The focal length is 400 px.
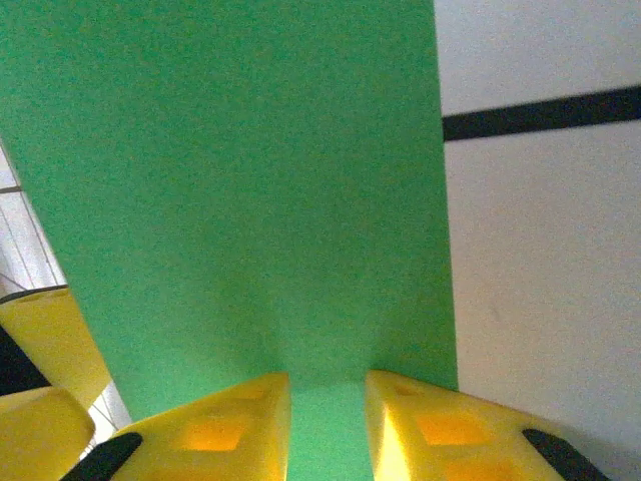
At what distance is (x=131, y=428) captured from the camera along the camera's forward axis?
6.6cm

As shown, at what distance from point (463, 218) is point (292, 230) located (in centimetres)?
3.7

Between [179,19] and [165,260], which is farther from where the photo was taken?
[165,260]

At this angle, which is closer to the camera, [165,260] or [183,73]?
[183,73]

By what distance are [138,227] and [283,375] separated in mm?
56

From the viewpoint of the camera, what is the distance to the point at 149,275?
10.9 centimetres

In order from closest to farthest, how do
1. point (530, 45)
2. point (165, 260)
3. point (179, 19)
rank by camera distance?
point (530, 45) → point (179, 19) → point (165, 260)

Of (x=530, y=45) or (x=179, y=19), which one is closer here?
(x=530, y=45)

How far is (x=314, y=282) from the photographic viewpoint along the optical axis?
0.089 meters

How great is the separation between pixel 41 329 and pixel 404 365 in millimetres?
150

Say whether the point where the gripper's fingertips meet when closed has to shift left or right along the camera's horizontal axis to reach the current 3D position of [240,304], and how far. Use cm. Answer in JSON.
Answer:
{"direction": "left", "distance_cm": 2.2}

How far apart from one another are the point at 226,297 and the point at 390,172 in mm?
54

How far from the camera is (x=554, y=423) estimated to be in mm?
65

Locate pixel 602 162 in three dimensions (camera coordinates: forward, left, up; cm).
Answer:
(4.9, -3.5, 1.0)

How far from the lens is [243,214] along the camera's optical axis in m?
0.091

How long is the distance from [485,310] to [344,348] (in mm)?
36

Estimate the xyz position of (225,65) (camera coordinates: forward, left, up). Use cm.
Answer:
(8.0, 1.9, 3.7)

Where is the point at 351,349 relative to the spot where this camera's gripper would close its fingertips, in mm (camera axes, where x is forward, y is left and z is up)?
(-2, -5, 10)

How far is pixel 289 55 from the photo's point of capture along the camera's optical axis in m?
0.074

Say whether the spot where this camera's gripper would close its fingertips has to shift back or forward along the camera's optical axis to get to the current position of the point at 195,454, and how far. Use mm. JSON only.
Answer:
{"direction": "back", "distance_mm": 34}

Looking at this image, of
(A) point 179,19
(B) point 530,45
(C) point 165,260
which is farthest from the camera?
(C) point 165,260

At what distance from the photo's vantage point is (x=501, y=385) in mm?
69

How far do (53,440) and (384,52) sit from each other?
10.0cm

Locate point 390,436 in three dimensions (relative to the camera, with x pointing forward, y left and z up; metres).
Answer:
(0.069, -0.012, -0.033)

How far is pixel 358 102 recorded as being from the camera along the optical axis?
70 millimetres

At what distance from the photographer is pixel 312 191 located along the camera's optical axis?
82 millimetres

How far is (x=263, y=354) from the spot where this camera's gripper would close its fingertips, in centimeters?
2.0
